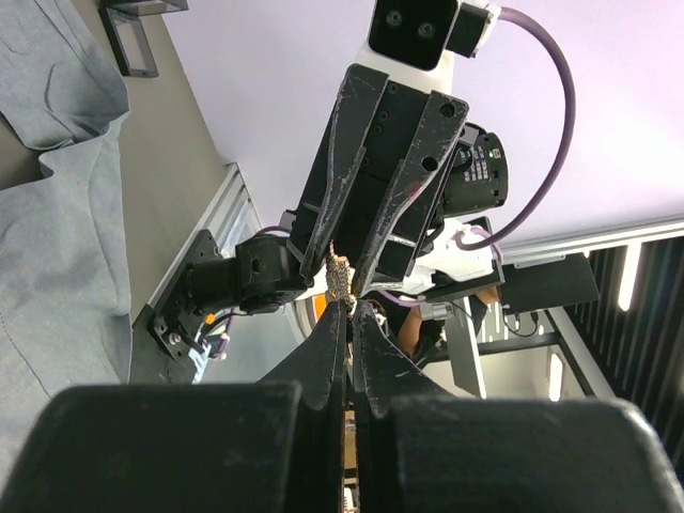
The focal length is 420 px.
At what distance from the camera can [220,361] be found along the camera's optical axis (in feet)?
1.892

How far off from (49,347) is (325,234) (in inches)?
10.80

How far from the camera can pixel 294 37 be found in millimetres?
622

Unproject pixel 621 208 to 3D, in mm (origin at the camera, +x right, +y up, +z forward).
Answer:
(503, 89, 759)

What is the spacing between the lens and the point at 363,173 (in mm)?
226

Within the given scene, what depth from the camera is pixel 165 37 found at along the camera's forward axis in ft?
1.924

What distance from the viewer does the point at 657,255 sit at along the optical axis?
2631 millimetres

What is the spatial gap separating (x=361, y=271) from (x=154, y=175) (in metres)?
0.429

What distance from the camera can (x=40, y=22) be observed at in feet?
1.167

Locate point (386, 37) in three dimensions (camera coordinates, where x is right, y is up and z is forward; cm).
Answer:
(2.1, 11.7, 22.1)

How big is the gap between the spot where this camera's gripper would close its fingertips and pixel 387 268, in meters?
0.078

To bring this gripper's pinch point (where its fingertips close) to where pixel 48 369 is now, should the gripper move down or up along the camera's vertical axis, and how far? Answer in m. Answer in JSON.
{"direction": "down", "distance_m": 0.065}

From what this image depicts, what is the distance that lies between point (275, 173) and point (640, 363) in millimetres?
3236

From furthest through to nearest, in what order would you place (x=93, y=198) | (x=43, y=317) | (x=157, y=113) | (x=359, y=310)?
1. (x=157, y=113)
2. (x=93, y=198)
3. (x=43, y=317)
4. (x=359, y=310)

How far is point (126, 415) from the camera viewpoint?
33 mm

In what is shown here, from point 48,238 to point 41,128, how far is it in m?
0.092

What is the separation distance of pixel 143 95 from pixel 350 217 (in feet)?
1.357

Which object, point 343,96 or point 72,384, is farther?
point 72,384

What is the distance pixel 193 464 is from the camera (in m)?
0.031

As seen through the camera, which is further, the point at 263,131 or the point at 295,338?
the point at 295,338

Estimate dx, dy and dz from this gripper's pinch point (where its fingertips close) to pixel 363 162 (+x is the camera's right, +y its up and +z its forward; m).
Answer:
(0.008, 0.070, 0.077)

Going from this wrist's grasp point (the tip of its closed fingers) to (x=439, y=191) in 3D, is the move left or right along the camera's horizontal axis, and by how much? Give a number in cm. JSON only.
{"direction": "right", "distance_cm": 4.8}

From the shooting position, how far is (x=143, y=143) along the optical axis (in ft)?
1.604

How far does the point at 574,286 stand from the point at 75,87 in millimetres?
878

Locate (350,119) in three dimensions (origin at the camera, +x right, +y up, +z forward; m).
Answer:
(0.001, 0.067, 0.203)

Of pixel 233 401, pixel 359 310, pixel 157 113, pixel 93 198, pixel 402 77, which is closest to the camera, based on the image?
pixel 233 401
